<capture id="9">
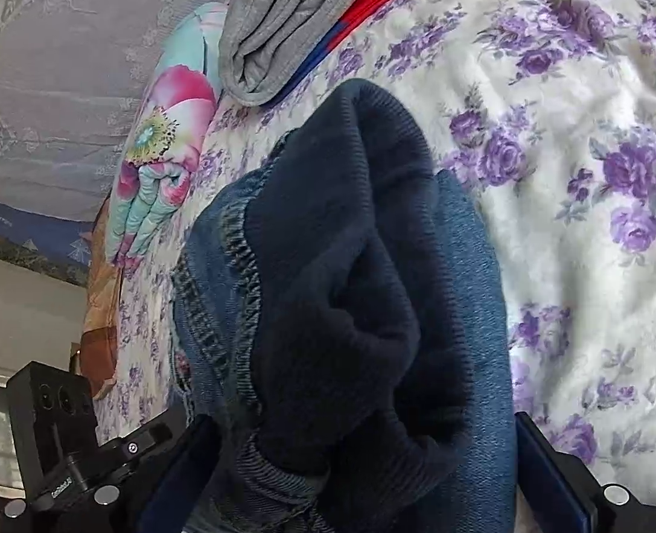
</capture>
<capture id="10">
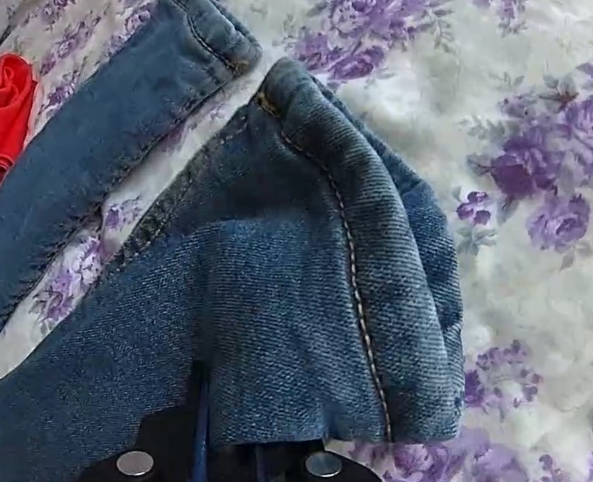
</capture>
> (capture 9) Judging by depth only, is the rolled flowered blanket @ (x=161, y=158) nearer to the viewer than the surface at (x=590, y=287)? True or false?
False
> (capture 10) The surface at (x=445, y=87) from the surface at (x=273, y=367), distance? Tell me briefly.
97 millimeters
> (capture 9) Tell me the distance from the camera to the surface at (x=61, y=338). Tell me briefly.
The depth is 1438 millimeters.
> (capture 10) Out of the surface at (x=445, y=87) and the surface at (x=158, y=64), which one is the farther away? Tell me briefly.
The surface at (x=158, y=64) is more distant.
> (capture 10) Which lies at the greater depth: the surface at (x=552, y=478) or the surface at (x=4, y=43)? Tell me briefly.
The surface at (x=4, y=43) is farther.
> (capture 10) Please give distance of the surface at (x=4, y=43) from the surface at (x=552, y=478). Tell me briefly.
~582 millimeters
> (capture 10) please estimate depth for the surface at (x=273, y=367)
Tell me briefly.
95 millimeters or so.
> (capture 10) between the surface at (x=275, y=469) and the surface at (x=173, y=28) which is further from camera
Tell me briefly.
My answer is the surface at (x=173, y=28).
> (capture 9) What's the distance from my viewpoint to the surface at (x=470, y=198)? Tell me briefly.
136 millimeters.
